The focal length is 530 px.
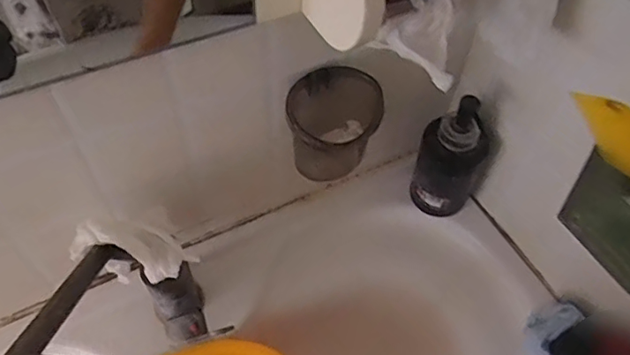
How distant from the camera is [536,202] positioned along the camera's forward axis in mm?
659

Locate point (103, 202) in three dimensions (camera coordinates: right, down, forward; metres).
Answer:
(-0.209, 0.025, 0.520)

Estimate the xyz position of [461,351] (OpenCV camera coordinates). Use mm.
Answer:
(181, 213, 646)

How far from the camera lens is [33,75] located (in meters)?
0.622

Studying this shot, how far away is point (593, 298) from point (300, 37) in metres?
0.436

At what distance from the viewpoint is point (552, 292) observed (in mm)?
650

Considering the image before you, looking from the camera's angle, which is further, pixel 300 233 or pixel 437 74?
pixel 300 233

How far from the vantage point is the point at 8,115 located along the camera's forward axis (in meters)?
0.397

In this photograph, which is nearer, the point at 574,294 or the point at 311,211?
the point at 574,294

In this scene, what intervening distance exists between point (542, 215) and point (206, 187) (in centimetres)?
41.3

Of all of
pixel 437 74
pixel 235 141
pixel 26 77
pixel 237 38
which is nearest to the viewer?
pixel 437 74

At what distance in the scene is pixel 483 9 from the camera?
480 mm

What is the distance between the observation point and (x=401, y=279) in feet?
2.274

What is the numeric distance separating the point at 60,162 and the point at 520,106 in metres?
0.485

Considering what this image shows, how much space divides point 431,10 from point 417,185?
31.9cm

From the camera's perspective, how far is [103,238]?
46.3cm

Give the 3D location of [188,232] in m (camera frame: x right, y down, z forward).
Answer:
(-0.147, 0.064, 0.608)

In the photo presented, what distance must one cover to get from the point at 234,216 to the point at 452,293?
294 mm

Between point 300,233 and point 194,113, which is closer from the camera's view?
point 194,113

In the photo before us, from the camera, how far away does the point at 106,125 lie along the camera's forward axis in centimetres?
45.2

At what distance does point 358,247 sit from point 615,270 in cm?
31.9

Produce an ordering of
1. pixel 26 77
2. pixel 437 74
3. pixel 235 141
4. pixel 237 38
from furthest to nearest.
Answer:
pixel 26 77 > pixel 235 141 > pixel 237 38 > pixel 437 74

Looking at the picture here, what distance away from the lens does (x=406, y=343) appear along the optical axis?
67.1cm
